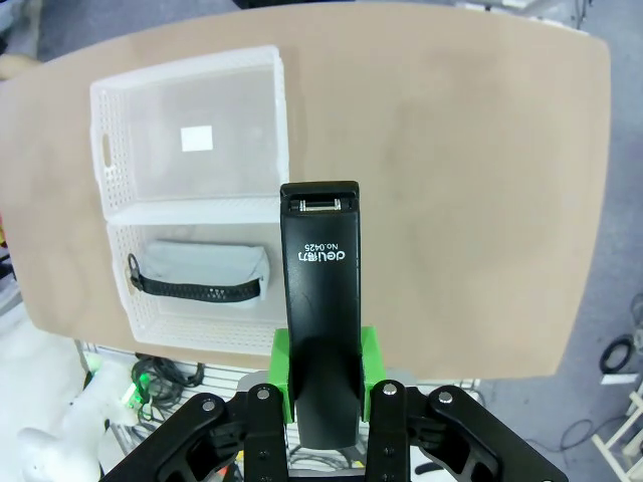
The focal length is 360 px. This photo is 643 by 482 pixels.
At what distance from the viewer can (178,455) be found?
0.080 m

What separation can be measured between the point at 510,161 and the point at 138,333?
2.123 feet

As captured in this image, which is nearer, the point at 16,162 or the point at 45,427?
the point at 16,162

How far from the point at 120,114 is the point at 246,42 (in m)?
0.227

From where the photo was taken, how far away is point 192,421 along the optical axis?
0.298 ft

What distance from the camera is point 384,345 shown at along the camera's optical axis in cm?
58.4

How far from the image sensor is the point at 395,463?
7.8 cm

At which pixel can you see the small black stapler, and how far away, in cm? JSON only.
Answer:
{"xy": [319, 291], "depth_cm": 11.9}

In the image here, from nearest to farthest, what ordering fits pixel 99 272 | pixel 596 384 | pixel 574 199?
pixel 574 199, pixel 99 272, pixel 596 384

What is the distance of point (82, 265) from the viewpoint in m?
0.609

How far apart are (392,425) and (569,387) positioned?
2159 millimetres

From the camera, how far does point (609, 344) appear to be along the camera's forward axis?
1485 millimetres

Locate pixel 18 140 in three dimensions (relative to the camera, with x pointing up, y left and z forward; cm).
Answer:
(22.2, 62.5, 53.2)

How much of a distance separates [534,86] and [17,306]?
2.378m

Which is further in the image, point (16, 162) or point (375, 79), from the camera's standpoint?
point (16, 162)

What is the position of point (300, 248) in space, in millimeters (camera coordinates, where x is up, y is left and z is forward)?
(0, 7, 116)

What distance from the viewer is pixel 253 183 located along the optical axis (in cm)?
51.4

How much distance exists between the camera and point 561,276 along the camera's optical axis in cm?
50.6
